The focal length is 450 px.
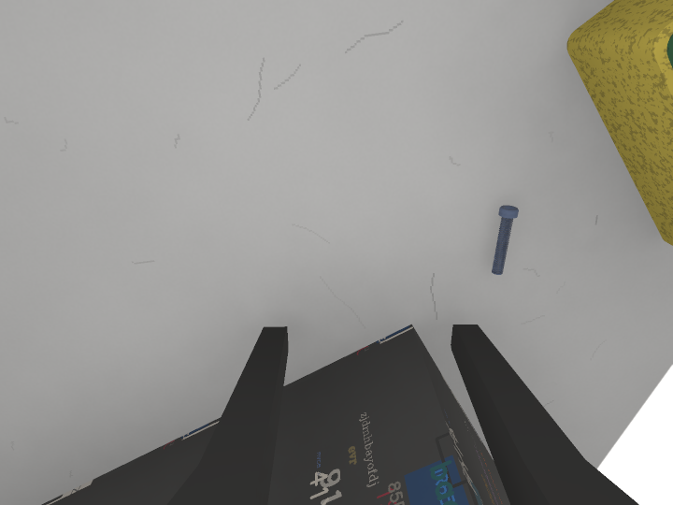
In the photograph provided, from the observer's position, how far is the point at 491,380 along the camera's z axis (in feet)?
0.33

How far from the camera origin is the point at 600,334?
0.14 m

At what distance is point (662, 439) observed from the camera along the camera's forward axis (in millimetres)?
155

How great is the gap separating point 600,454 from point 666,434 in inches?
0.90

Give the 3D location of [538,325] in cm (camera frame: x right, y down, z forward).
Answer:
(5.9, 2.2, 13.3)

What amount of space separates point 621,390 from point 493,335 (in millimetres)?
51

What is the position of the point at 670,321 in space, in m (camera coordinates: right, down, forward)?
(0.099, 0.020, 0.134)

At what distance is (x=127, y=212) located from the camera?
0.11 m

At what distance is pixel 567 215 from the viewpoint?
0.387 feet

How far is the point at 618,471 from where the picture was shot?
6.34 inches

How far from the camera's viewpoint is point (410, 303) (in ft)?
0.42

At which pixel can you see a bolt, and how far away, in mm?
(504, 237), 116 mm

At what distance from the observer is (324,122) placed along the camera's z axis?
0.345 feet
